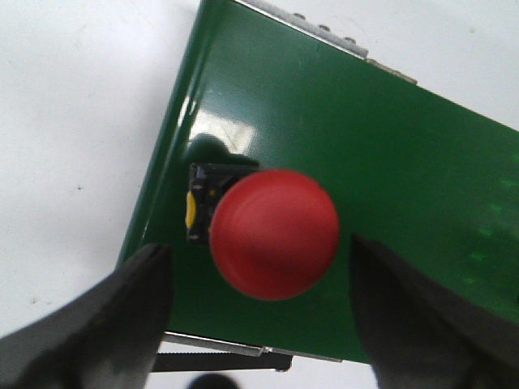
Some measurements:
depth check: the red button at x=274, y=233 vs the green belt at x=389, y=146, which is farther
the green belt
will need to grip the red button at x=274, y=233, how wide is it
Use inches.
around 1.6 inches
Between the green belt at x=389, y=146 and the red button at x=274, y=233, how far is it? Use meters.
around 0.109 meters
